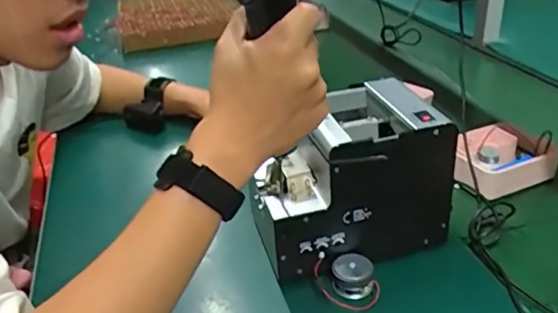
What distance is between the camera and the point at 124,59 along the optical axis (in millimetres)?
1261

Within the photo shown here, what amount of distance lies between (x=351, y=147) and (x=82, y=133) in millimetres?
537

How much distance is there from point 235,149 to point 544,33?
100.6 centimetres

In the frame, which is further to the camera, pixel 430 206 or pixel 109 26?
pixel 109 26

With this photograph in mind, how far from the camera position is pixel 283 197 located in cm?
51.9

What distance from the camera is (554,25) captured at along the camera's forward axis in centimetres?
115.5

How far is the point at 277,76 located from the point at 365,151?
0.459ft

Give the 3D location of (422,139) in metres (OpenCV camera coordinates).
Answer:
(0.130, -0.015, 0.491)

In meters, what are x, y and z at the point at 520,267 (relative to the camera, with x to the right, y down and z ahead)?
(0.271, 0.124, 0.606)

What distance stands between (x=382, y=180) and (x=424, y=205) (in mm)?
58

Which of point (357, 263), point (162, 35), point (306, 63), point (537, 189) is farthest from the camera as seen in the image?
point (162, 35)

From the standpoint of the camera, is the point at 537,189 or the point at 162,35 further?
the point at 162,35

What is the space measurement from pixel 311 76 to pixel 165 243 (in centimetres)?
15.7

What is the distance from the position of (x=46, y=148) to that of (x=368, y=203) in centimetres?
101.8

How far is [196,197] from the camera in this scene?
1.253ft

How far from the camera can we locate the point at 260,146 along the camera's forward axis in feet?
1.337

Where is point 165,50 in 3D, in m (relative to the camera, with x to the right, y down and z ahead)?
(-0.263, -0.245, 1.249)

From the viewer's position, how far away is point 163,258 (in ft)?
1.233

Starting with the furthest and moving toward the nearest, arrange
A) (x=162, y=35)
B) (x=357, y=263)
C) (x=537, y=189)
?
(x=162, y=35) > (x=537, y=189) > (x=357, y=263)

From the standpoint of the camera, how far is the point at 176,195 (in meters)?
0.379

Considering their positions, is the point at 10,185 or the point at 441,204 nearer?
the point at 441,204

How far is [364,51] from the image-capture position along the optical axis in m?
1.441

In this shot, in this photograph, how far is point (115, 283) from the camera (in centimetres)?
36.5
